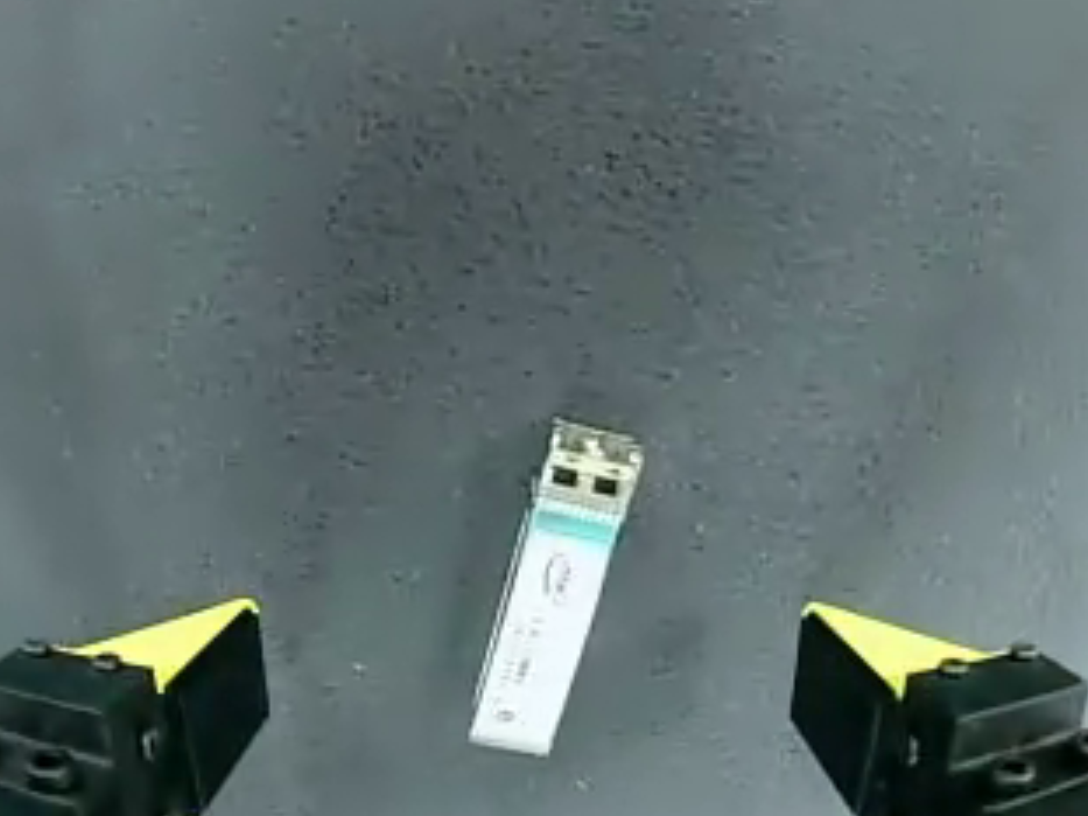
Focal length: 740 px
(1) open gripper how much for the small silver optical module? Measure in centimetres. Answer in JSON.
Solution: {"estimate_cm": 1.4}
